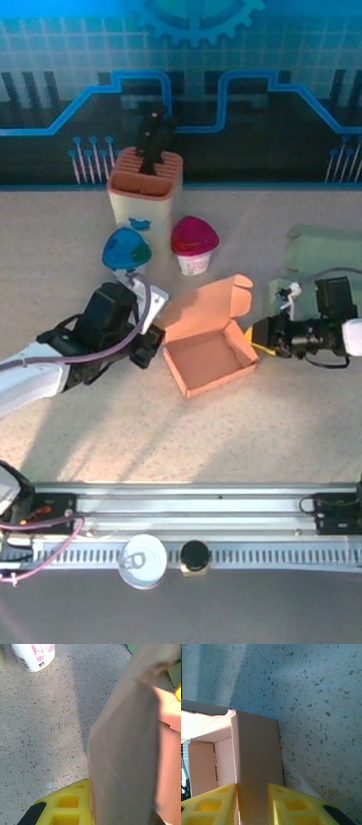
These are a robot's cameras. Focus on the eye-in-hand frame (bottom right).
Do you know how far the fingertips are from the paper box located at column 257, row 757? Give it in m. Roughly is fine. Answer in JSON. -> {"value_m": 0.02}
